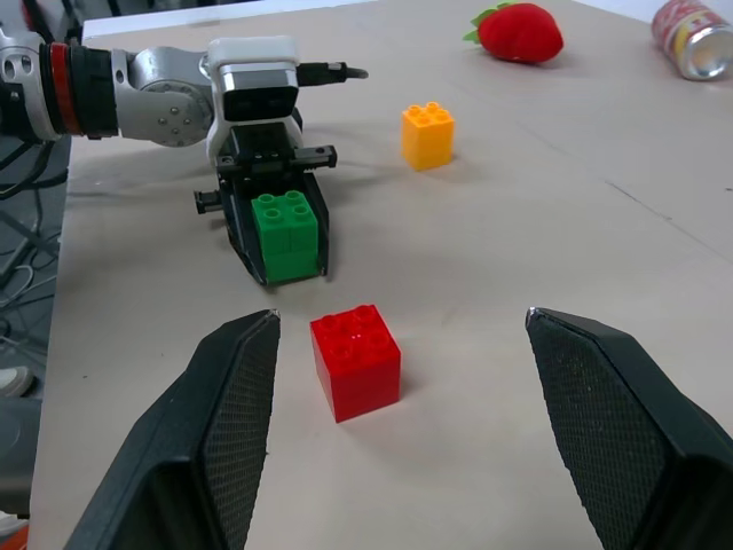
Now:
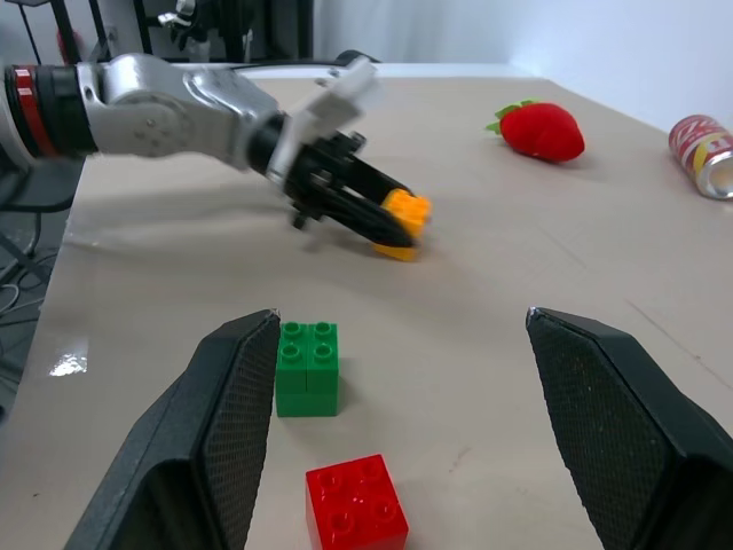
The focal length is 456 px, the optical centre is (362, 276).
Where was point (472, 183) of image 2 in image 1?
[453, 92]
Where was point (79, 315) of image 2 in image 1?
[94, 243]
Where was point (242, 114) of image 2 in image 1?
moved
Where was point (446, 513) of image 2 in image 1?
[438, 357]
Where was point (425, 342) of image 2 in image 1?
[413, 229]
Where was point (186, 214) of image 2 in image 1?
[178, 149]
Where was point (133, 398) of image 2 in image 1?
[154, 301]
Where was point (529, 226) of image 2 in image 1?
[510, 124]
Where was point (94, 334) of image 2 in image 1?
[111, 256]
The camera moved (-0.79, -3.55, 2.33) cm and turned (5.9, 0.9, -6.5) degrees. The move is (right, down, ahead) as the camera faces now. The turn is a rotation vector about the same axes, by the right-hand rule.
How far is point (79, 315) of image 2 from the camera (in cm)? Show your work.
Match in image 1: (94, 243)
Lens distortion: small
Without the rotation = (94, 243) rotated by (-5.9, -0.9, 6.5) degrees = (89, 259)
Disparity in y = 259 - 315 = -56 px
Pixels from centre = 259 - 276 = -17 px
Depth = (focal length · move down - pixels from centre · move ahead) / disparity = (456 · (-3.55) - (-17) · 2.33) / (-56) = (-1618.8 - (-39.61)) / (-56) = -1579.19 / (-56) = 28.2 cm
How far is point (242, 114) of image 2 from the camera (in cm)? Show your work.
Match in image 1: it moved, so can't triangulate
Estimated depth ≈ 31.9 cm
